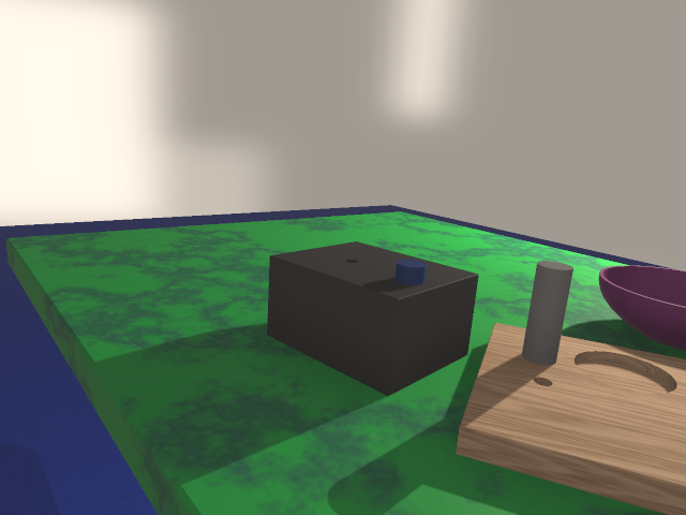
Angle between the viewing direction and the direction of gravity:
76 degrees
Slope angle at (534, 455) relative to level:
90 degrees
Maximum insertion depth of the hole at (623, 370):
6 mm
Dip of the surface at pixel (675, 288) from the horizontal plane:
60 degrees
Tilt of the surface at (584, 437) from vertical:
90 degrees
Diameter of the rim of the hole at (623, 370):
53 mm
